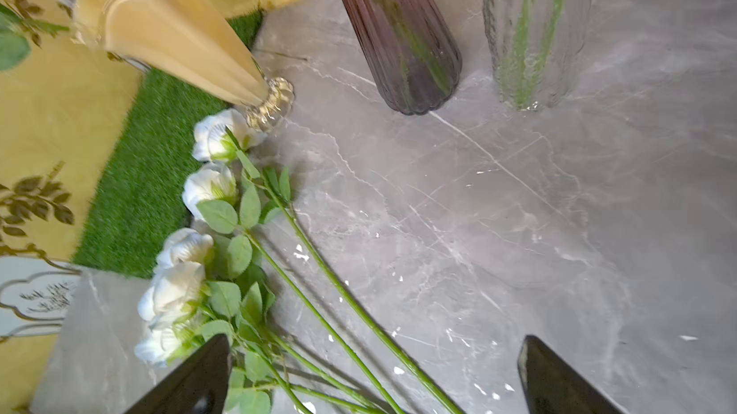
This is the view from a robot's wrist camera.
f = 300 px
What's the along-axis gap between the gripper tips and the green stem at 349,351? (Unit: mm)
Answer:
135 mm.
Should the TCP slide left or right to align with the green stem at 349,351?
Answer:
Looks like left.
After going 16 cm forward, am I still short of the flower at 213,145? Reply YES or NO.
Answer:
YES.
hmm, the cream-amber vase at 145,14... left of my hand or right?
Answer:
I'd say left.
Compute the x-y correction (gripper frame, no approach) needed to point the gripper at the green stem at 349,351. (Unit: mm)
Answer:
Move 22 mm to the left and 190 mm down.
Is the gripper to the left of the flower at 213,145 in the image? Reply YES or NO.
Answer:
NO.
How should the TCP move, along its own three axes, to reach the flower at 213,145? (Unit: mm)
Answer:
The fingertips will meet the flower at 213,145 after a gripper-frame move of 230 mm to the left, 66 mm down and 346 mm forward.
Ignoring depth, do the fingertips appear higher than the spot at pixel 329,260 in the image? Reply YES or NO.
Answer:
NO.
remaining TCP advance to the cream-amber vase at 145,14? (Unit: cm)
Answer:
25.1 cm in the pointing direction.
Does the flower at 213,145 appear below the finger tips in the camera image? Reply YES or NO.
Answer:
NO.
